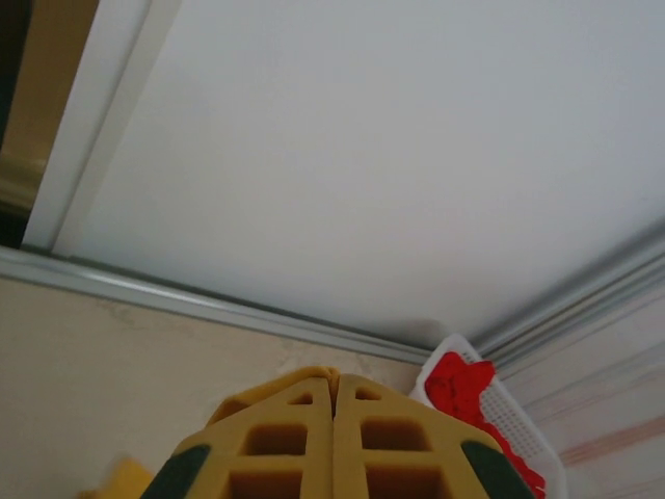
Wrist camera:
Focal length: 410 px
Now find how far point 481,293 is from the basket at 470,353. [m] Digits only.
0.134
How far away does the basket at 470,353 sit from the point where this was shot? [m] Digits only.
0.872
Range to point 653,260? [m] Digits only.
0.791
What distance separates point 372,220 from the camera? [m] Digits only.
0.667
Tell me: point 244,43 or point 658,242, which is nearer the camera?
point 244,43
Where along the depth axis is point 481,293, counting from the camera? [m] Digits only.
0.898
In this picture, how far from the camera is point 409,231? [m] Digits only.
0.702
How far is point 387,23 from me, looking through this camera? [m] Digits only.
0.438
